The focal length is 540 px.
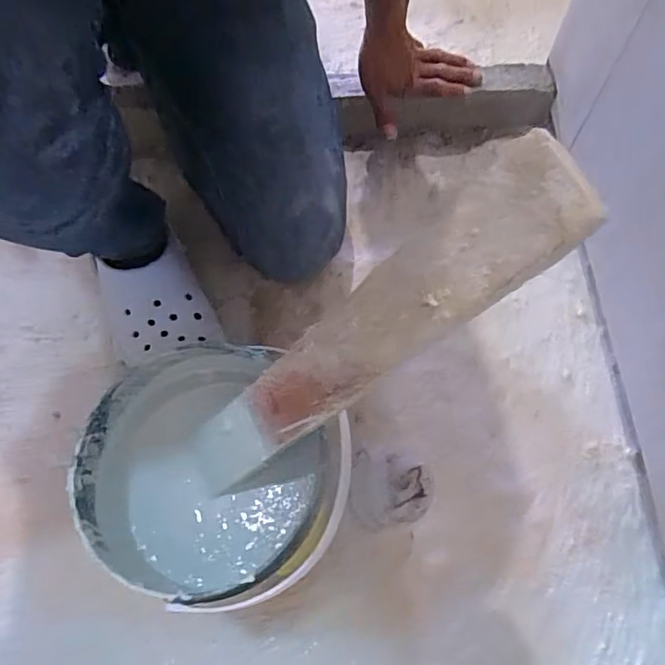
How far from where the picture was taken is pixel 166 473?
16.27 inches

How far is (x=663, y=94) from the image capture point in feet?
1.509

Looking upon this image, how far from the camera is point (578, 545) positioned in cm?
52.4

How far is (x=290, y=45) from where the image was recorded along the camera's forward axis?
49.5 centimetres

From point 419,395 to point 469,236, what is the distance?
1.146ft

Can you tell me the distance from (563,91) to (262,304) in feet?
1.469

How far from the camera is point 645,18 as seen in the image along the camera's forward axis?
47.8 cm

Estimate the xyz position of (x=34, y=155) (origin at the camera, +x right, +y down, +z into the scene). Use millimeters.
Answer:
(-132, -78, 237)

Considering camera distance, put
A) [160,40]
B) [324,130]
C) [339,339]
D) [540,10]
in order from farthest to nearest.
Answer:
[540,10]
[324,130]
[160,40]
[339,339]

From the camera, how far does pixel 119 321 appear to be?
23.10 inches

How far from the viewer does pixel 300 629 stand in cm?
49.7

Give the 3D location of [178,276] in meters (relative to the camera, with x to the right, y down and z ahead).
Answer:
(-0.167, -0.060, 0.581)

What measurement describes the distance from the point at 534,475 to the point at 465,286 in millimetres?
365

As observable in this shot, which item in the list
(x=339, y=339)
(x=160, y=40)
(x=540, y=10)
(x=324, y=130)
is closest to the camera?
(x=339, y=339)

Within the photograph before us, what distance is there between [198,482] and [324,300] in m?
0.301

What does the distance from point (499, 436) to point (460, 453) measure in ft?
0.149

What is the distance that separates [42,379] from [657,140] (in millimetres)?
670

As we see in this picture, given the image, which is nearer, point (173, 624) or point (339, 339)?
point (339, 339)

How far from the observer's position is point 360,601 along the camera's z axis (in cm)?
51.2

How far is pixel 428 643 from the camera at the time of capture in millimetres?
498

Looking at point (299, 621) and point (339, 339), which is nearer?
point (339, 339)

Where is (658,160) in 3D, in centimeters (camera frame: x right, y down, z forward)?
(28.7, -15.2, 47.3)
